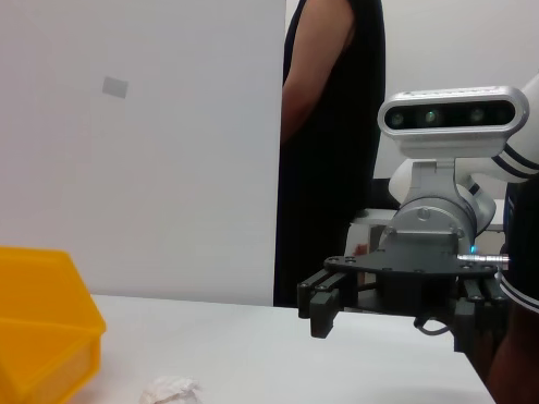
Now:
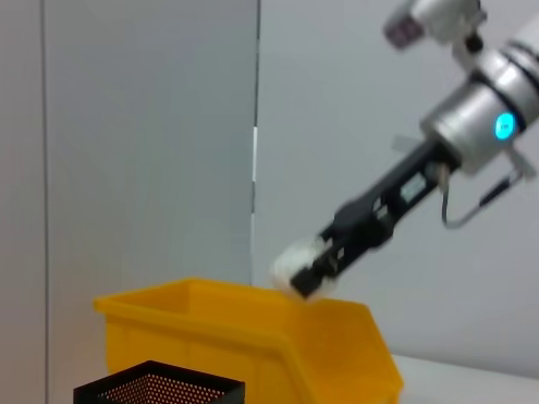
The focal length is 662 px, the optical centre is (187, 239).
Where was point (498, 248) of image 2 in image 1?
[201, 187]
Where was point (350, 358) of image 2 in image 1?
[52, 307]
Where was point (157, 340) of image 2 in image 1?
out of view
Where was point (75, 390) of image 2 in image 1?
out of view
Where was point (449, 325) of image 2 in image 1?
[163, 261]
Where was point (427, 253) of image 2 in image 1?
[140, 194]
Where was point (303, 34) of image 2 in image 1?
out of view
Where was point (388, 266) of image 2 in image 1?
[105, 209]
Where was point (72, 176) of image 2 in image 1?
out of view
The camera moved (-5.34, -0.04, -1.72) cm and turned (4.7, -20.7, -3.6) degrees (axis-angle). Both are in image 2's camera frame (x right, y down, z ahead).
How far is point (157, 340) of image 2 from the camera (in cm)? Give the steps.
Same point in image 1: out of view, so can't triangulate
Depth by eye ≈ 52.2 cm
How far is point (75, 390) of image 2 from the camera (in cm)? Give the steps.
Same point in image 1: out of view, so can't triangulate
Depth by eye ≈ 36.7 cm
